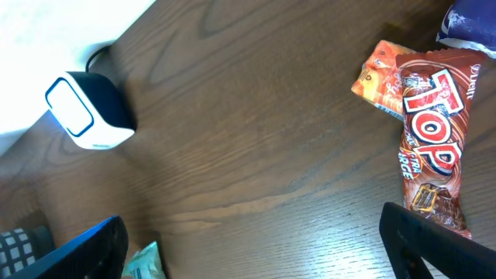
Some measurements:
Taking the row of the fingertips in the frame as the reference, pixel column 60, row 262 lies below it.
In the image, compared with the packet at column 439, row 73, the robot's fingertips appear lower.
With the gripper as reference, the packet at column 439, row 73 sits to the right.
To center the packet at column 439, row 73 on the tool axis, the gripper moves 14.3cm right and 3.9cm up.
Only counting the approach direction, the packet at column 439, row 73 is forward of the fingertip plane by 11.7cm.
